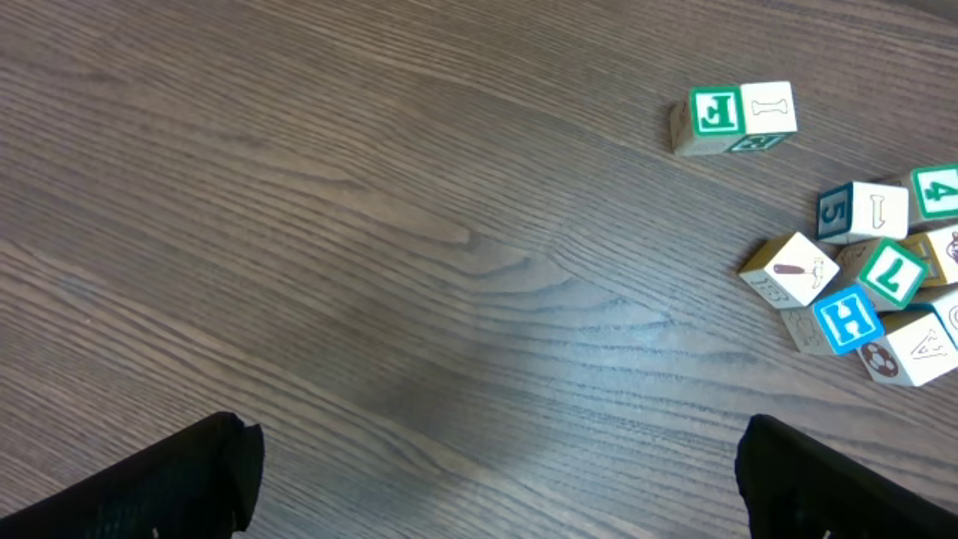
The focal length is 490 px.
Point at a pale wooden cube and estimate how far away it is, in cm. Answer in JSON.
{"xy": [789, 270], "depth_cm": 26.5}
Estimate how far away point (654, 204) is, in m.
0.302
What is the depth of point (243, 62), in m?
0.320
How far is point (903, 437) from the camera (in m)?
0.281
